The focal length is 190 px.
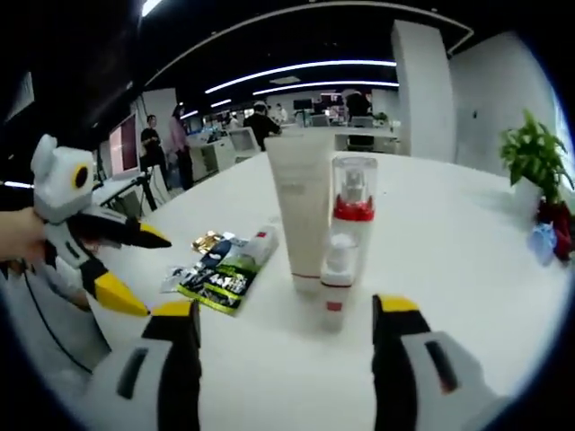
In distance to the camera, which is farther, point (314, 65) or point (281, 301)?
point (314, 65)

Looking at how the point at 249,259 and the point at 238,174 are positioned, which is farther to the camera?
the point at 238,174

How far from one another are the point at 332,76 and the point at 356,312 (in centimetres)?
601.5

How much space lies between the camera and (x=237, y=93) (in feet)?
14.637

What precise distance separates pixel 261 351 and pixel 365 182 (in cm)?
19.6

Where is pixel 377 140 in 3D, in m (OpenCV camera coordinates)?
(1.650, -1.331, 2.903)

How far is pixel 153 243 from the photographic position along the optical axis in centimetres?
14.8

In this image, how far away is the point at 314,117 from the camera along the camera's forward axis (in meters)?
3.783

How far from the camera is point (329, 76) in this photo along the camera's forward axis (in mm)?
4348

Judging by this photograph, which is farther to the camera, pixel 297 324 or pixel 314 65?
pixel 314 65

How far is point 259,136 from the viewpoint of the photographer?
2149 mm

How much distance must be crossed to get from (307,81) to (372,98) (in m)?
2.004

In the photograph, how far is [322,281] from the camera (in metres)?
0.141

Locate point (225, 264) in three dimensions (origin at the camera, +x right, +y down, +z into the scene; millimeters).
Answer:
(-98, 80, 286)

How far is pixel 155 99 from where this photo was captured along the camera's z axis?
126.78 inches

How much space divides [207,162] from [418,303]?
3.834m

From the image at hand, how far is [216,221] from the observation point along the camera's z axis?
43.1 cm
